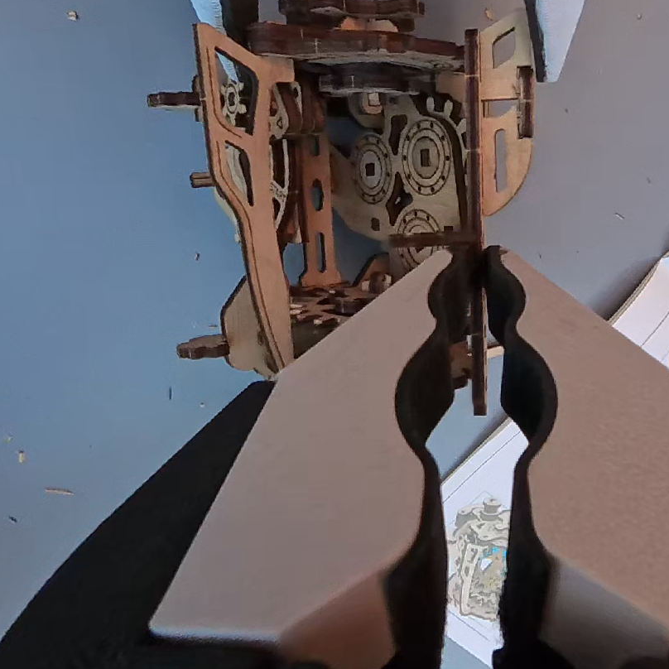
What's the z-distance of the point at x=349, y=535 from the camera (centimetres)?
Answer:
~8 cm
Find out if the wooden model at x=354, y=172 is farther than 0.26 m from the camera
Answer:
no
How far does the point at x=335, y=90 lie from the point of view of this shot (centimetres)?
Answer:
~15 cm
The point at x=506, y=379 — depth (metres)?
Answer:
~0.10 m
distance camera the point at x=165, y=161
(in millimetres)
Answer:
~211 mm
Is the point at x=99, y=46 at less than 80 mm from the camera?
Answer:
no
